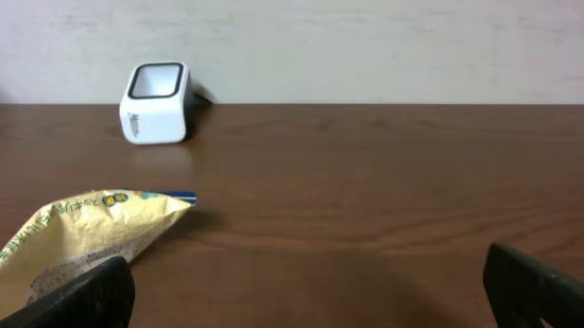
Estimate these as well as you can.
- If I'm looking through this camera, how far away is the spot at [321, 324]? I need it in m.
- 0.256 metres
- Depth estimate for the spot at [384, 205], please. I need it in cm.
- 36.5 centimetres
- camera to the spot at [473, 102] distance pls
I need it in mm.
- 578 millimetres
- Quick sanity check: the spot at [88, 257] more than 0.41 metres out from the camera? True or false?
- False
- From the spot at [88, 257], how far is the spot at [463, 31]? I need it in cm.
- 56.2 centimetres
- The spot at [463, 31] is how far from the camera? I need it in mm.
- 517 millimetres
